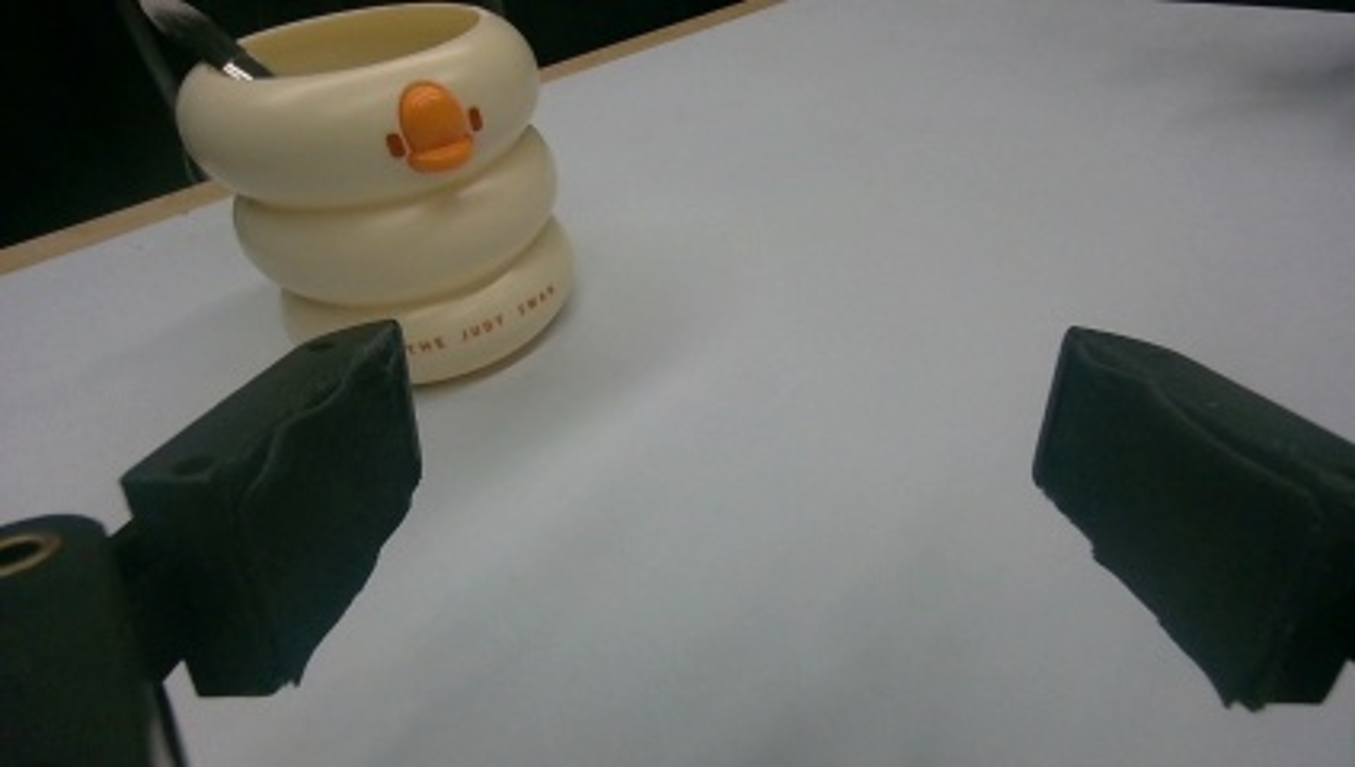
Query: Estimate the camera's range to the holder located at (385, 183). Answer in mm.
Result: around 186 mm
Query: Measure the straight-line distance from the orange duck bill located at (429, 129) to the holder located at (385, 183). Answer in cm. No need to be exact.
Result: around 2 cm
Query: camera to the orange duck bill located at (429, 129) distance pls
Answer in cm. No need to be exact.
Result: around 18 cm
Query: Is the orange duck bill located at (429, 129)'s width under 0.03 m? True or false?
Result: true
